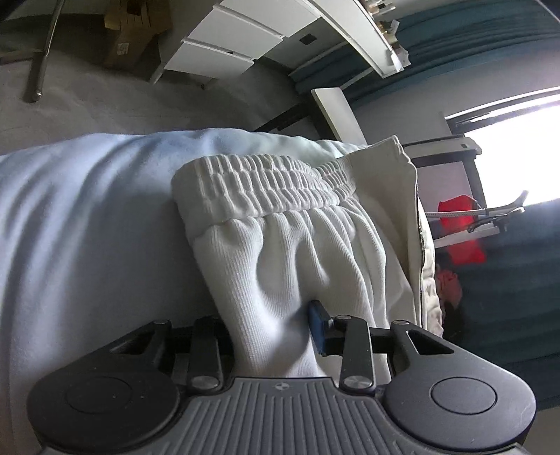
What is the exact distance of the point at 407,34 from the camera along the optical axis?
1192 millimetres

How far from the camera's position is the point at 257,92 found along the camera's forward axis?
1381 mm

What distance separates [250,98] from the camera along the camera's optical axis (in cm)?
132.1

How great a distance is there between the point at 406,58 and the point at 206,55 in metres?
1.22

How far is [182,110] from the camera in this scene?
0.97 m

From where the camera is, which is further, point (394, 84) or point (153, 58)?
point (394, 84)

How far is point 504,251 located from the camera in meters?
1.24

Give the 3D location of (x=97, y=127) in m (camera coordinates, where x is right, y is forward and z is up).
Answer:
(-0.642, 0.673, 0.404)

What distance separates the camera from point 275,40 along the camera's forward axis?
0.81 meters

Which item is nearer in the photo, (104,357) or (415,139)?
(104,357)

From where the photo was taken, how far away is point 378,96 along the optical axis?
1510 millimetres

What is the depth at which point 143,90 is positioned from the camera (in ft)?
2.71

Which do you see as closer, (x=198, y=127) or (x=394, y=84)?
(x=198, y=127)

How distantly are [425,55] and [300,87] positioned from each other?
37.55 inches

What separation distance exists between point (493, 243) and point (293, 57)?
1.85 m

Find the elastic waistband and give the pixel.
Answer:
[259,189]

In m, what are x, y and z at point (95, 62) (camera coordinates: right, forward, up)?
(-0.750, 0.648, 0.728)

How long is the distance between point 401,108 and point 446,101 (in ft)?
1.11
